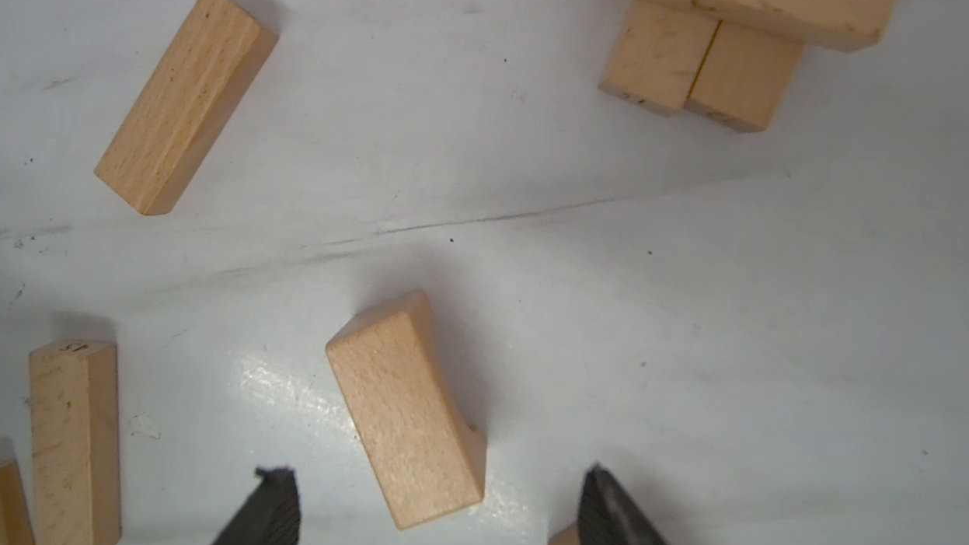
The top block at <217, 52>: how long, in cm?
approximately 7.5 cm

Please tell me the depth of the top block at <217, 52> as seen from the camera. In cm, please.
approximately 17.7 cm

